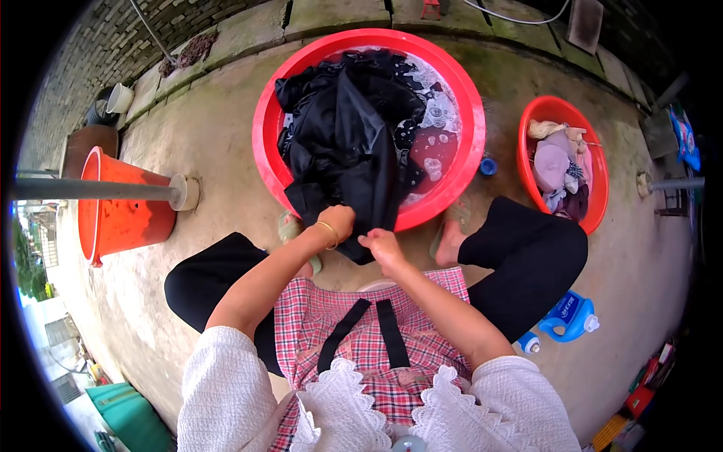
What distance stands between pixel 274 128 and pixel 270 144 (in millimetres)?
64

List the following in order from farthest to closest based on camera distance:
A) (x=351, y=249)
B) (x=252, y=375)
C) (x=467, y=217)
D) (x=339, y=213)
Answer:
(x=467, y=217) > (x=351, y=249) > (x=339, y=213) > (x=252, y=375)

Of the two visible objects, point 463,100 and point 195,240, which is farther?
point 195,240

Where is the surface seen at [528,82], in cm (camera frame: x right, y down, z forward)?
(77.2, -67.9, 75.6)

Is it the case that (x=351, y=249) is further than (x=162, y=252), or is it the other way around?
(x=162, y=252)

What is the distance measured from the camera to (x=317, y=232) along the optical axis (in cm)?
40.2

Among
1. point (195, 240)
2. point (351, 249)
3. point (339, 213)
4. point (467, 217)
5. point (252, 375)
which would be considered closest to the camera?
point (252, 375)

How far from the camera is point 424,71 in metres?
0.659

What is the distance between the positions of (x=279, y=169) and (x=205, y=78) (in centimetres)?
90.9

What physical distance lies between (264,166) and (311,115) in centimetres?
20.7

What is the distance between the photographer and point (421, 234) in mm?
794

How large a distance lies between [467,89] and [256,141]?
0.670m

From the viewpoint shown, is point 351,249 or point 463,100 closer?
point 351,249

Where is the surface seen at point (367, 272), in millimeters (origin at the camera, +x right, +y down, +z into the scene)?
(1, 168, 793)

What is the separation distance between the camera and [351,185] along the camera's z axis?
57.4cm

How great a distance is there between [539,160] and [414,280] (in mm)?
664

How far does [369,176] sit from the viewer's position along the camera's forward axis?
1.967 feet

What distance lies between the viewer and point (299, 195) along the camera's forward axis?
49.9 cm

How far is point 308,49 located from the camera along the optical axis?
0.637 metres

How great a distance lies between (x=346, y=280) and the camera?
2.635 feet

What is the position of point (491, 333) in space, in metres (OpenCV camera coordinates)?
(0.185, 0.163, 0.282)

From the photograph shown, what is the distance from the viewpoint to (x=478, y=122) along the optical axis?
1.903 feet

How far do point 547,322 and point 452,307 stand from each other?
30.03 inches
